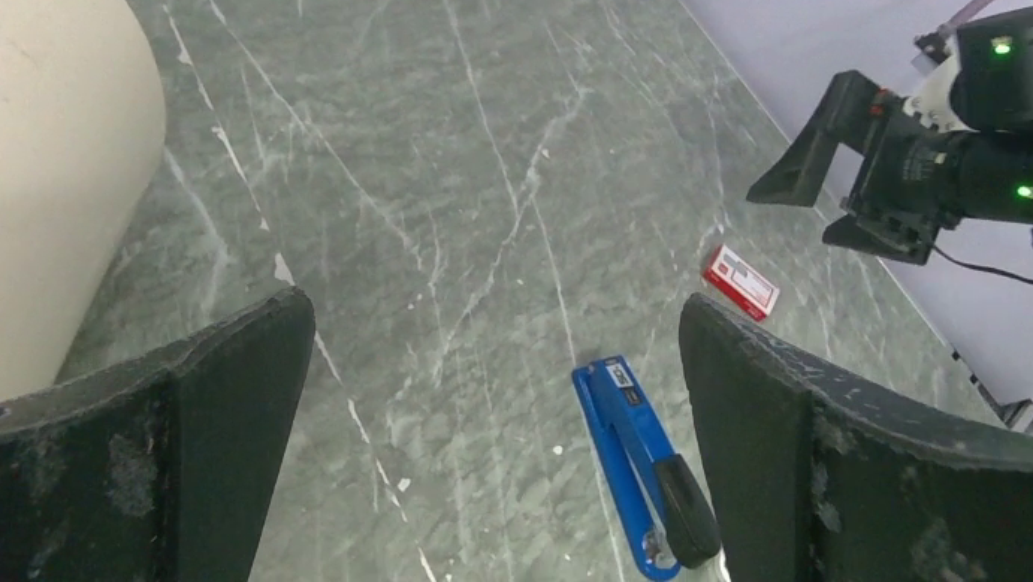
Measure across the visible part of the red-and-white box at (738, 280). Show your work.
Actual size ≈ 7.7 cm
Opposite edges: (710, 258), (772, 308)
Apparent size = √((772 - 710)² + (308 - 258)²) = 80 px
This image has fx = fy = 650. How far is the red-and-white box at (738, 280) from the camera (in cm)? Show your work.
Distance from the camera = focal length × actual size / apparent size = 650 × 7.7 / 80 = 62.6 cm
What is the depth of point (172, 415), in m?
0.090
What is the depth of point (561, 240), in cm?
55.5
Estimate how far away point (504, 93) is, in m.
0.619
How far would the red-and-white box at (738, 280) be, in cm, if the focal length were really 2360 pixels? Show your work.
Distance from the camera = focal length × actual size / apparent size = 2360 × 7.7 / 80 = 227.2 cm
